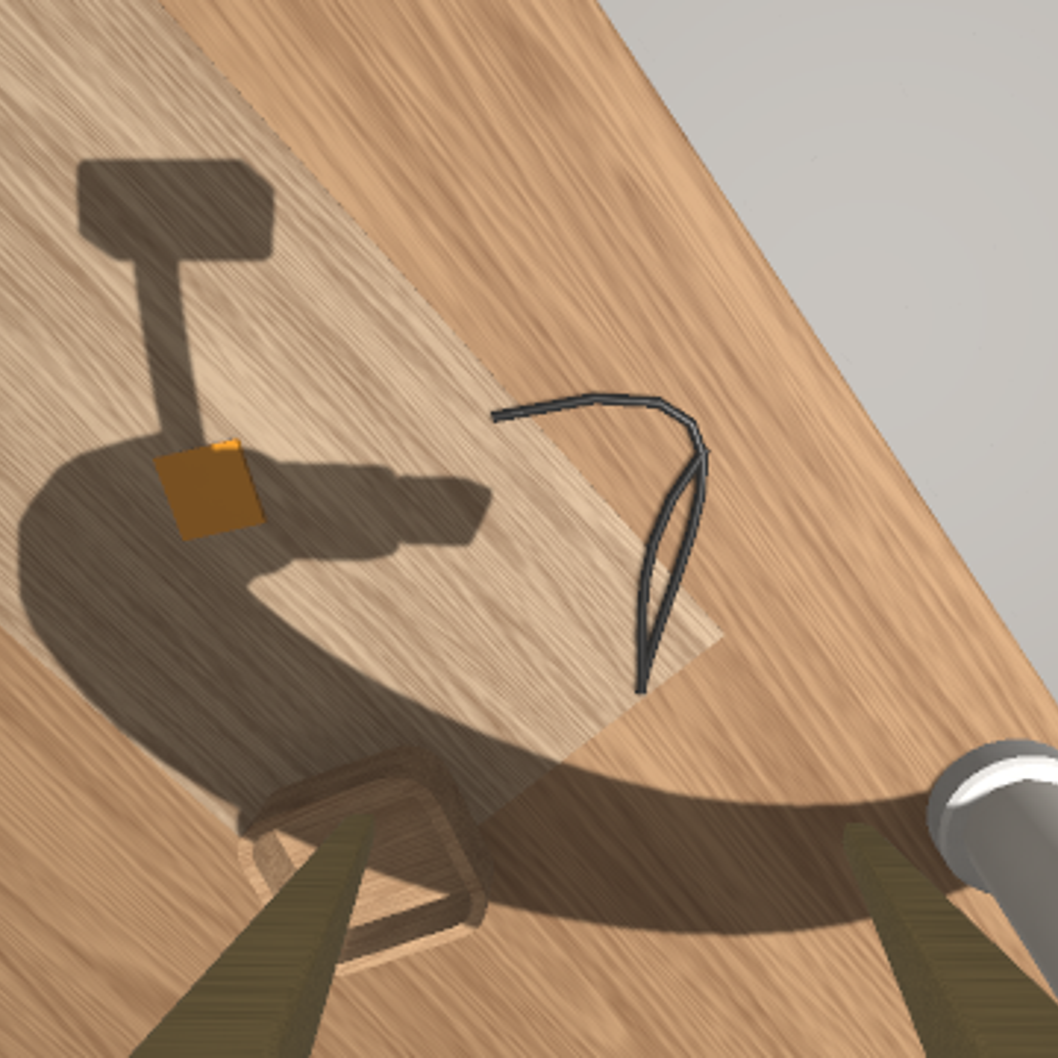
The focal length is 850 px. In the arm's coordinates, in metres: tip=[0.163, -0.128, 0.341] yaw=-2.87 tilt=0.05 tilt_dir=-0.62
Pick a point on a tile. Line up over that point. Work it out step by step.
Tile: at (210, 489)
Going straight down, the gripper lands at: (601, 478)
Offset right in the picture ≈ -0.202 m
Offset up in the picture ≈ -0.011 m
Picture right, in the arm's axes = (cos(yaw), sin(yaw)) = (cos(-2.87), sin(-2.87)) = (-0.963, -0.268)
Picture up, in the arm's axes = (-sin(yaw), cos(yaw)) = (0.268, -0.963)
Move = offset right × picture right + offset up × picture up = -0.202 × (-0.963, -0.268) + (-0.011) × (0.268, -0.963) = (0.192, 0.065) m
New position = tip + move = (0.163, -0.128) + (0.192, 0.065) = (0.355, -0.063) m
Distance to move = √(0.192² + 0.065²) = 0.203 m
Already lined up (within 0.02 m)? 0.203 ≥ 0.02, so no
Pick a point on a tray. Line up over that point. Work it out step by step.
Tray: at (404, 853)
Going straight down, the gripper lands at: (601, 478)
Offset right in the picture ≈ -0.108 m
Offset up in the picture ≈ -0.228 m
Picture right, in the arm's axes = (cos(yaw), sin(yaw)) = (cos(-2.87), sin(-2.87)) = (-0.963, -0.268)
Picture up, in the arm's axes = (-sin(yaw), cos(yaw)) = (0.268, -0.963)
Move = offset right × picture right + offset up × picture up = -0.108 × (-0.963, -0.268) + (-0.228) × (0.268, -0.963) = (0.043, 0.249) m
New position = tip + move = (0.163, -0.128) + (0.043, 0.249) = (0.206, 0.121) m
Distance to move = √(0.043² + 0.249²) = 0.253 m
Already lined up (within 0.02 m)? 0.253 ≥ 0.02, so no
